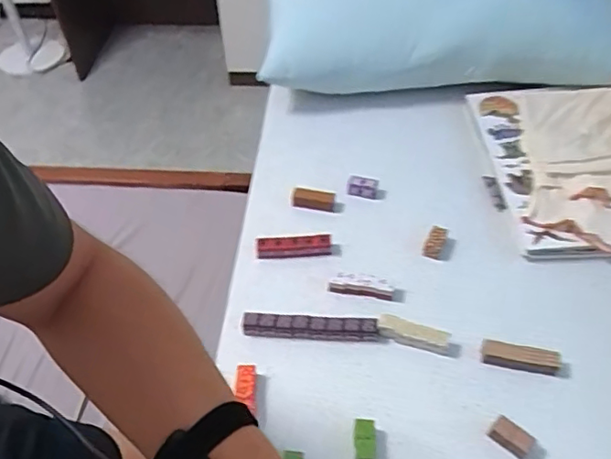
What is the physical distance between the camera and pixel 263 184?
851mm

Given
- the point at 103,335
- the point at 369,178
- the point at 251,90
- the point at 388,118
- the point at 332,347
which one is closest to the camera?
the point at 103,335

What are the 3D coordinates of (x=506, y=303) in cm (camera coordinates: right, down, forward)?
(25.5, 9.5, 71.9)

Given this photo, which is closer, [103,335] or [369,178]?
[103,335]

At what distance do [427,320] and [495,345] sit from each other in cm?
8.7

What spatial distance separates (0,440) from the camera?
1.898ft

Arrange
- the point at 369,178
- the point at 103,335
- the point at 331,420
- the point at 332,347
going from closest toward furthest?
1. the point at 103,335
2. the point at 331,420
3. the point at 332,347
4. the point at 369,178

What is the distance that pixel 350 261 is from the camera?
79.0 cm

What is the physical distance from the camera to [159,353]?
0.40m

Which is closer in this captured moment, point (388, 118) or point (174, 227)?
point (388, 118)

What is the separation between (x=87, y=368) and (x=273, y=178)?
1.655ft

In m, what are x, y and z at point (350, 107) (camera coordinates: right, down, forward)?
(0.083, -0.226, 1.054)

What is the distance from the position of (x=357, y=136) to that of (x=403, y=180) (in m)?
0.13

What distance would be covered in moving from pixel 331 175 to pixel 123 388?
557 mm

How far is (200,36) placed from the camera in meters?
2.69

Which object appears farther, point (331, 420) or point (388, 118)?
point (388, 118)

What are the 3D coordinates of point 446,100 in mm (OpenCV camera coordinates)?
(260, -237, 1049)

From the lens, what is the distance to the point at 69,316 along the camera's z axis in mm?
407

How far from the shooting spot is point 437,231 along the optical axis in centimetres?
79.1

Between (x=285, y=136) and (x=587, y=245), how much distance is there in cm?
49.4

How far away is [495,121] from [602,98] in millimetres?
169

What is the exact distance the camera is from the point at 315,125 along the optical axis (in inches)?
39.45

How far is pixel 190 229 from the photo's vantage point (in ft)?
4.06
